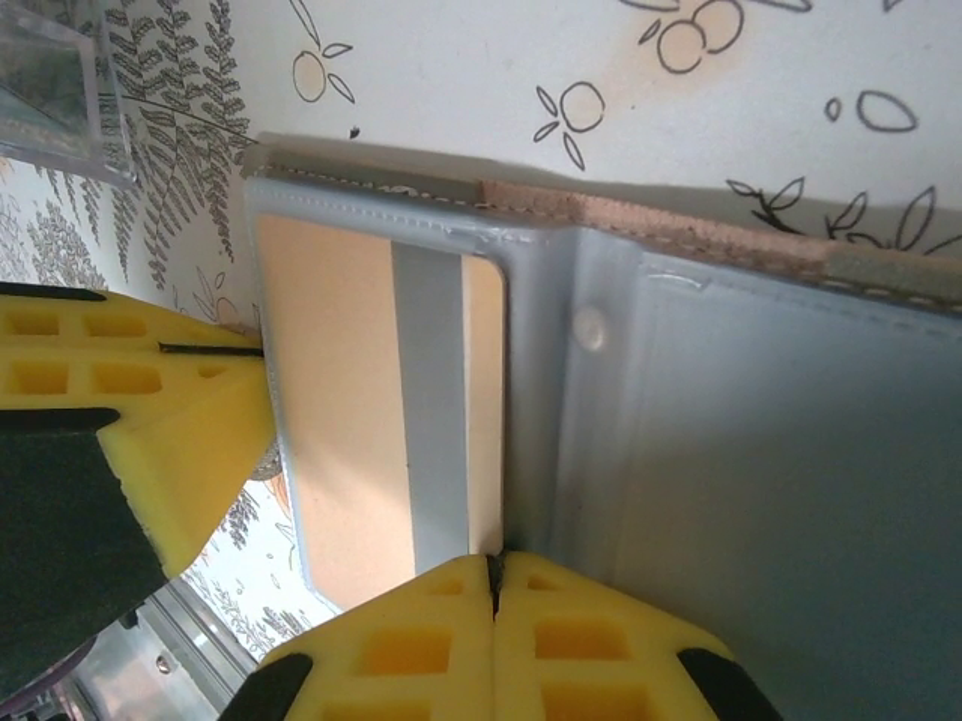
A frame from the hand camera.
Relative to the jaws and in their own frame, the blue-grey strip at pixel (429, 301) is 0.9 centimetres left, 4.5 centimetres up and 0.7 centimetres forward.
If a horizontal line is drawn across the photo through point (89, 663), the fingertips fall above it.
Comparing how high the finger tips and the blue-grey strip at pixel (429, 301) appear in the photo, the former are lower.
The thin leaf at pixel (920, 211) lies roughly 7.4 centimetres from the fingertips.
